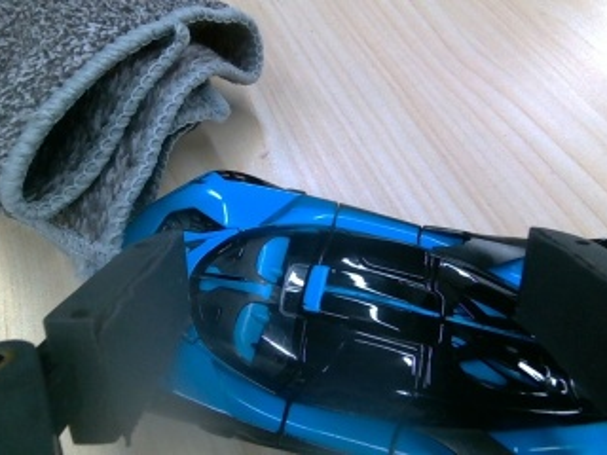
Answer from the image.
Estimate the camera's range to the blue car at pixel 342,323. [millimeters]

About 91 mm from the camera.

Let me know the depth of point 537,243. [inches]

Estimated at 3.1 in.

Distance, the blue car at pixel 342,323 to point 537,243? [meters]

0.043 m

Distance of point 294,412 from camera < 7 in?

yes

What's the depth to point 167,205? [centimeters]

That's 12.2 cm.

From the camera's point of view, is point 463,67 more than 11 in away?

no

